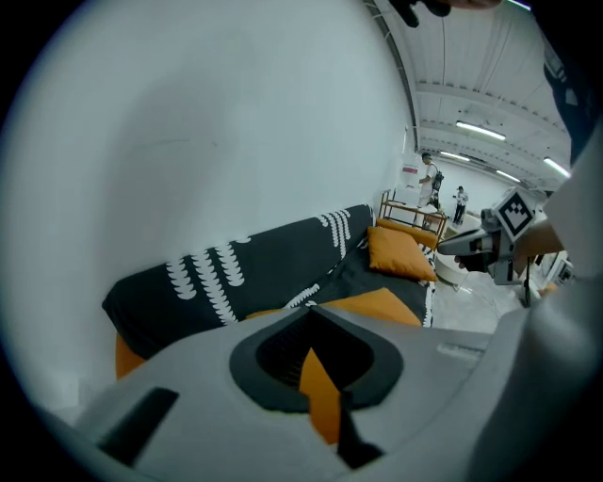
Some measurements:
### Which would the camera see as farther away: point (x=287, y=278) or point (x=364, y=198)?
point (x=364, y=198)

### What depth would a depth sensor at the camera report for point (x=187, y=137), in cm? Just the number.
22.8

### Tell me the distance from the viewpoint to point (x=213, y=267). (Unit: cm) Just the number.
32.5

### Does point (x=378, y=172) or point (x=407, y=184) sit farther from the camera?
point (x=407, y=184)

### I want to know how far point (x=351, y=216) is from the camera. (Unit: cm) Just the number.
87.8

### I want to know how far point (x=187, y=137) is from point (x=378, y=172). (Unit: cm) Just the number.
149.7

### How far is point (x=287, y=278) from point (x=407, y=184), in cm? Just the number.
194.9

